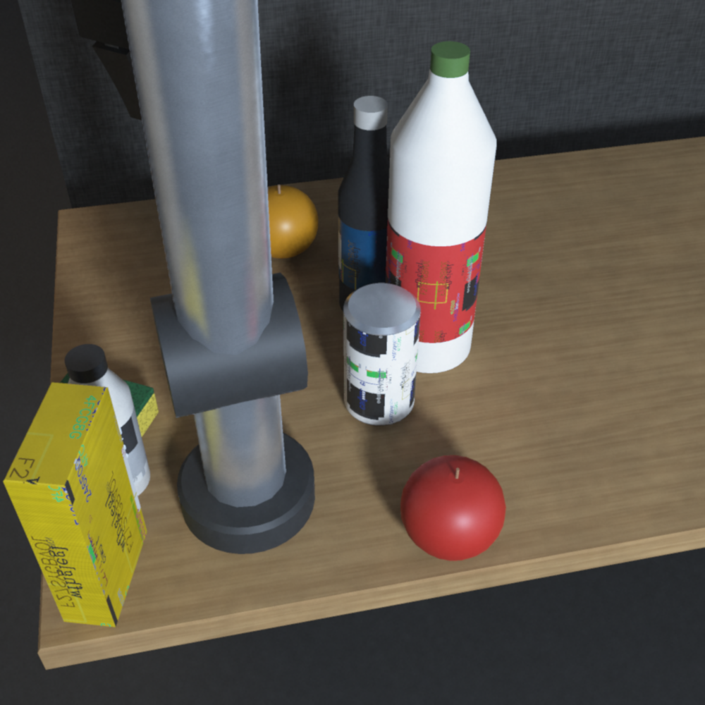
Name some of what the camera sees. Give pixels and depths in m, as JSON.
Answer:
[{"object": "bottle", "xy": [440, 206], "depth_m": 0.747}]

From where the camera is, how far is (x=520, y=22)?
121.9 cm

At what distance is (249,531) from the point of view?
2.335 ft

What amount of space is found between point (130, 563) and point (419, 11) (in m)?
0.81

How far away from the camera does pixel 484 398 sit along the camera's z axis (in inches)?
33.82

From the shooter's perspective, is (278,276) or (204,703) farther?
(204,703)

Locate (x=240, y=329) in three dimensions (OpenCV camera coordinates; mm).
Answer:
(-73, -15, 590)

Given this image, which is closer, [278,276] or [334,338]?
[278,276]

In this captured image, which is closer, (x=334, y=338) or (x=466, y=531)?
(x=466, y=531)

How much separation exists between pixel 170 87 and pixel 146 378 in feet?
1.54

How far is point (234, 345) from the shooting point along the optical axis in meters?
0.60

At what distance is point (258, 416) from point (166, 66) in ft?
0.94

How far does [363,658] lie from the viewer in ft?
4.59

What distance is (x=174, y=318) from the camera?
23.73 inches

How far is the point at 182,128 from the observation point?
467 mm

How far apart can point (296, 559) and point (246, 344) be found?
0.22 meters

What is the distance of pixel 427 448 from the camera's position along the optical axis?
0.81 metres

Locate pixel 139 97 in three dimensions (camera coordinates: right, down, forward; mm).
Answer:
(-112, -134, 476)
